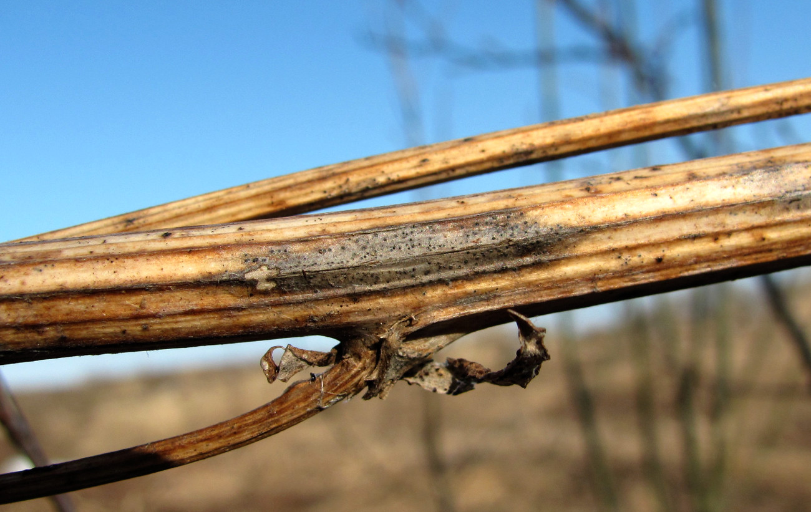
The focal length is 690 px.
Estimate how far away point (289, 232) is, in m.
0.067
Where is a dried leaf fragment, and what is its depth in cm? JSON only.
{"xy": [479, 373], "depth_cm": 6.9}
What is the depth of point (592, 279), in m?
0.067
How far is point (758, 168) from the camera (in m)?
0.068
